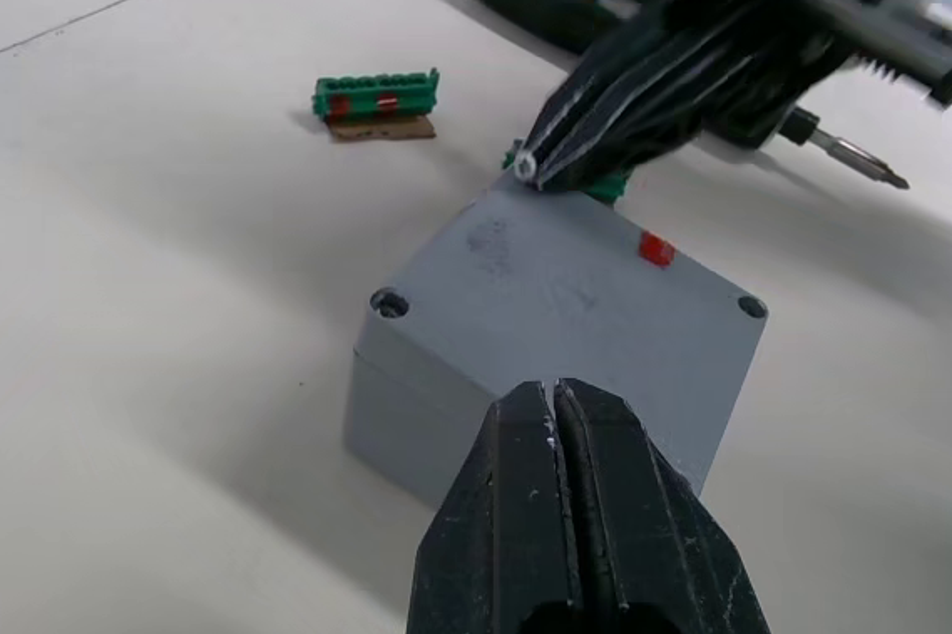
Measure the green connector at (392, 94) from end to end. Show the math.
Physical size ≈ 4.8 cm
Endpoints: (312, 101), (436, 91)
Size in pixels = sqrt((436 - 312)^2 + (101 - 91)^2) = 124 px
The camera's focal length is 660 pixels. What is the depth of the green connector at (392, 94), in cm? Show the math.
Depth = focal length * physical size / size in pixels = 660 * 4.8 / 124 = 25.5 cm
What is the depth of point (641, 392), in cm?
13.7
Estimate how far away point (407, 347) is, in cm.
12.9
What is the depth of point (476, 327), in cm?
13.4
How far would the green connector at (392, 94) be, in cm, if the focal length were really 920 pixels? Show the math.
Depth = focal length * physical size / size in pixels = 920 * 4.8 / 124 = 35.6 cm
